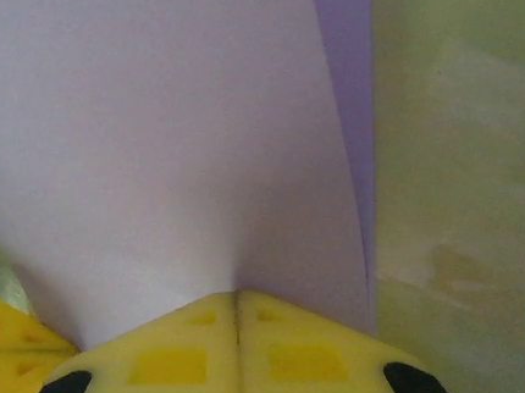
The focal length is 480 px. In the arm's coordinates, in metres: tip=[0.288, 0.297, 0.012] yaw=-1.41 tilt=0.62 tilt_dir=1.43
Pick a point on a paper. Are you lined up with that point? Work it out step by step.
Paper: at (90, 5)
Going straight down, the gripper lands at: (243, 307)
Gap right in the picture ≈ -0.032 m
Gap up in the picture ≈ 0.059 m
Picture right, in the arm's axes = (cos(yaw), sin(yaw)) = (cos(-1.41), sin(-1.41)) = (0.160, -0.987)
Picture up, in the arm's axes = (-sin(yaw), cos(yaw)) = (0.987, 0.160)
Move = gap right × picture right + gap up × picture up = -0.032 × (0.160, -0.987) + 0.059 × (0.987, 0.160) = (0.053, 0.041) m
Target = tip + move = (0.288, 0.297) + (0.053, 0.041) = (0.341, 0.338) m
Length of the move = √(0.053² + 0.041²) = 0.067 m
Lined up (within 0.02 m)? 0.067 ≥ 0.02, so no
